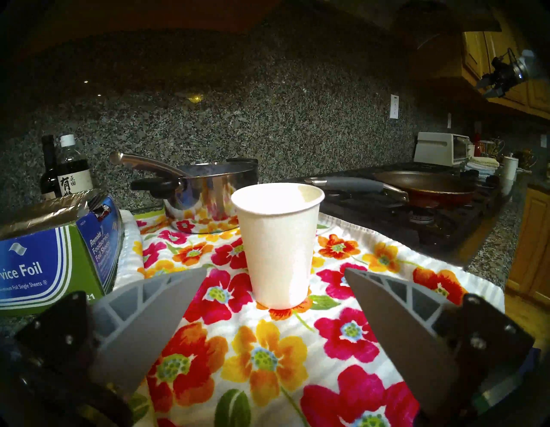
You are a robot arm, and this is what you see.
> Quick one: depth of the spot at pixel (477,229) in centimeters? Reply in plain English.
The spot at pixel (477,229) is at a depth of 32.7 centimetres.
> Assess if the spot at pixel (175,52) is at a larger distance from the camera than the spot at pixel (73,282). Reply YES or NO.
YES
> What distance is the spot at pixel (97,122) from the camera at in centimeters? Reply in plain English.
The z-distance from the camera to the spot at pixel (97,122) is 41.7 centimetres.
